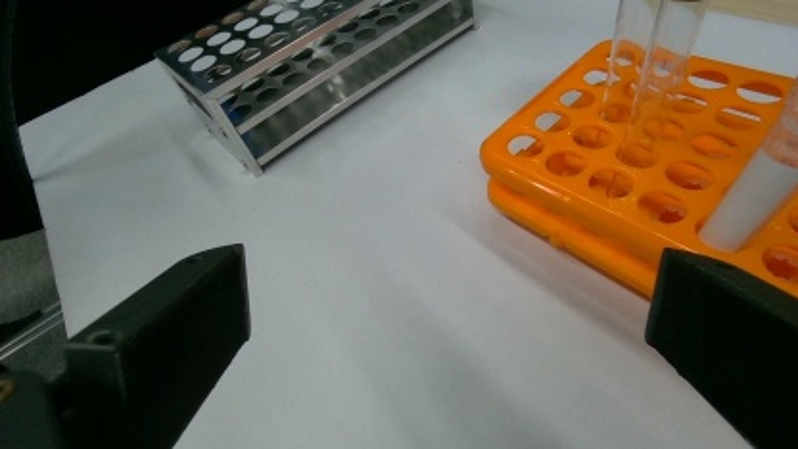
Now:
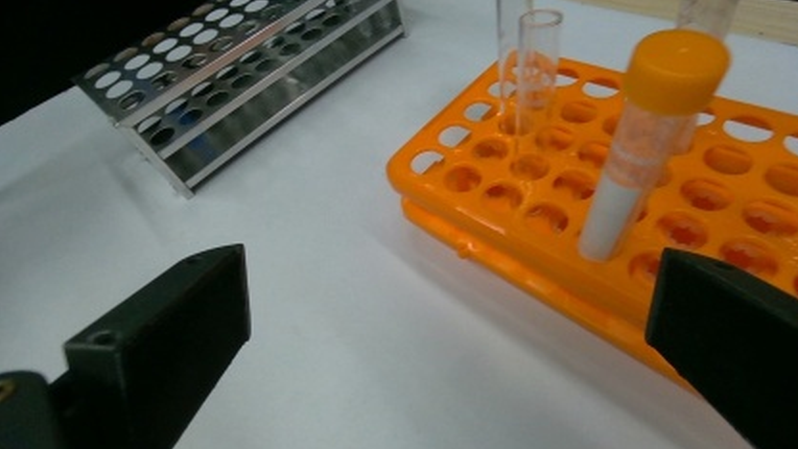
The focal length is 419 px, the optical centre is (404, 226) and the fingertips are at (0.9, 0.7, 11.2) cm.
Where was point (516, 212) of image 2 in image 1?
[626, 198]
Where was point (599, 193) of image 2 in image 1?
[748, 174]
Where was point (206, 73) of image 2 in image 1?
[288, 51]
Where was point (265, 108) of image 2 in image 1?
[337, 91]
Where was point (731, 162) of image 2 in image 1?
out of view
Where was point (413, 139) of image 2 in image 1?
[508, 122]
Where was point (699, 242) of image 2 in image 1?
out of view
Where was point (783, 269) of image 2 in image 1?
out of view
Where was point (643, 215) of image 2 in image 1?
[787, 204]
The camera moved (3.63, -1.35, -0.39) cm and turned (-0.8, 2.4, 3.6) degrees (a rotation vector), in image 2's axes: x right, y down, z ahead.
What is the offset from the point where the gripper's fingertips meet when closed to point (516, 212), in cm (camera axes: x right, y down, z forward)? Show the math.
Match in image 1: (626, 198)
Lens distortion: small
With the camera's turn undone = (626, 198) rotated by (0.8, -2.4, -3.6) degrees = (602, 180)
Parallax in x = 602 - 516 = 86 px
Pixels from centre = 602 - 404 = 198 px
Depth = (focal length · move right - pixels from centre · move ahead) / parallax = (419 · 3.63 - 198 · (-0.39)) / 86 = (1520.97 - (-77.22)) / 86 = 1598.19 / 86 = 18.6 cm
Right of the camera = (x - centre x) · depth / focal length = (516 - 404) · 18.6 / 419 = 5.0 cm
Down from the camera = (y - centre y) · depth / focal length = (212 - 226) · 18.6 / 419 = -0.6 cm
Offset = (right, down, depth) - fingertips = (5.0, -0.6, 18.6) - (0.9, 0.7, 11.2) = (4.1, -1.3, 7.4) cm
Between the fingers? no
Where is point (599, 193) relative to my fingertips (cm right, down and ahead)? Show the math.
Match in image 1: (748, 174)
Lens distortion: small
With the camera's turn undone = (748, 174) rotated by (0.8, -2.4, -3.6) degrees = (716, 150)
Parallax in x = 716 - 599 = 117 px
Pixels from centre = 716 - 404 = 312 px
Depth = (focal length · move right - pixels from centre · move ahead) / parallax = (419 · 3.63 - 312 · (-0.39)) / 117 = (1520.97 - (-121.68)) / 117 = 1642.65 / 117 = 14.0 cm
Right of the camera = (x - centre x) · depth / focal length = (599 - 404) · 14.0 / 419 = 6.5 cm
Down from the camera = (y - centre y) · depth / focal length = (193 - 226) · 14.0 / 419 = -1.1 cm
Offset = (right, down, depth) - fingertips = (6.5, -1.1, 14.0) - (0.9, 0.7, 11.2) = (5.6, -1.8, 2.8) cm
Between the fingers? no
